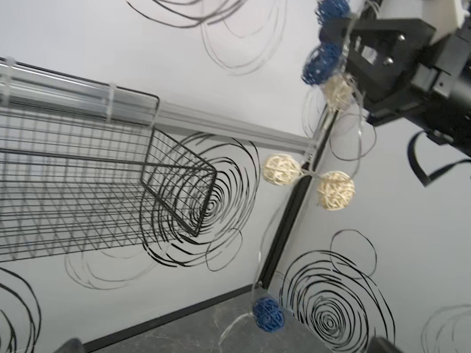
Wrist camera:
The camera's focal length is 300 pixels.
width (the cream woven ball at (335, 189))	3.0 cm
